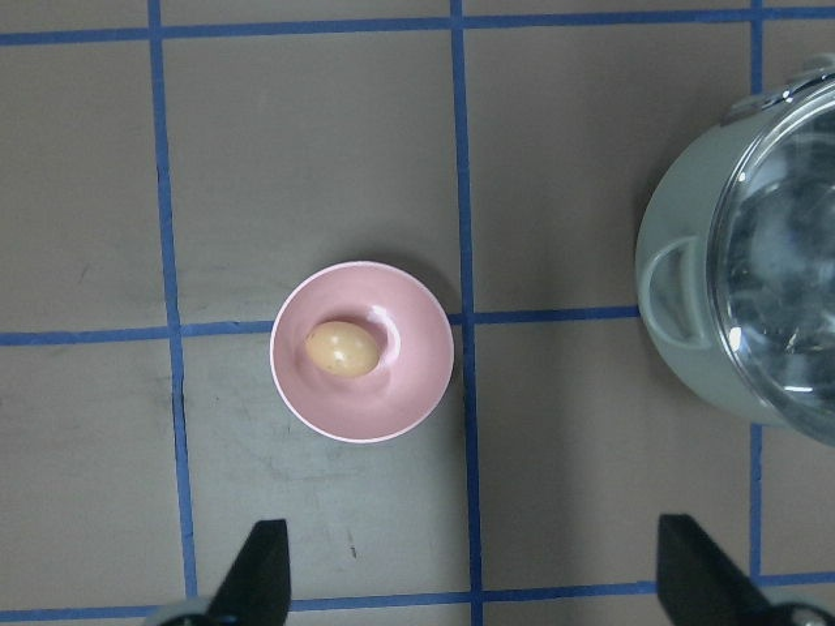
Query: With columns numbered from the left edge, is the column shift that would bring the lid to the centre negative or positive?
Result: Negative.
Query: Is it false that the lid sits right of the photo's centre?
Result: No.
